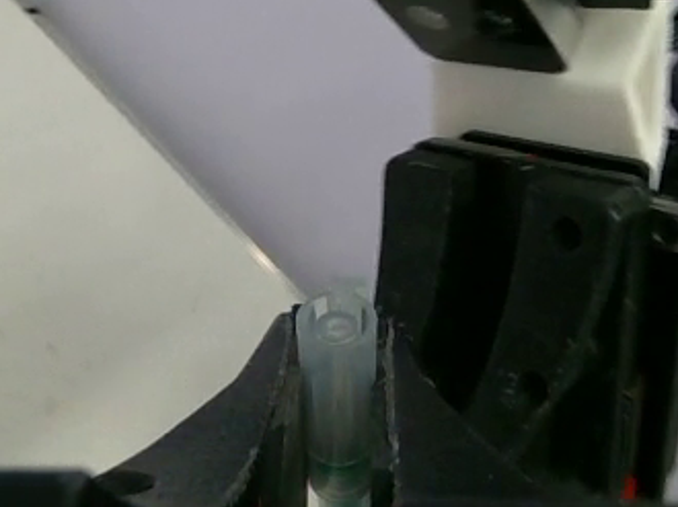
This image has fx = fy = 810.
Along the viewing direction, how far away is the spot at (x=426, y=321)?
7.2 in.
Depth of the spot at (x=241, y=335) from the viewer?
28.2 in.
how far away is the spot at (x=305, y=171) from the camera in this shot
32.5 in.
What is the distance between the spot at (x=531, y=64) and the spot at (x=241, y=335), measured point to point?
22.2 in.
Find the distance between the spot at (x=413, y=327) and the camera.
7.3 in.
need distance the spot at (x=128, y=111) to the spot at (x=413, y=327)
28.2 in.
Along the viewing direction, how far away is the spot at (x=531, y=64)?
7.0 in.
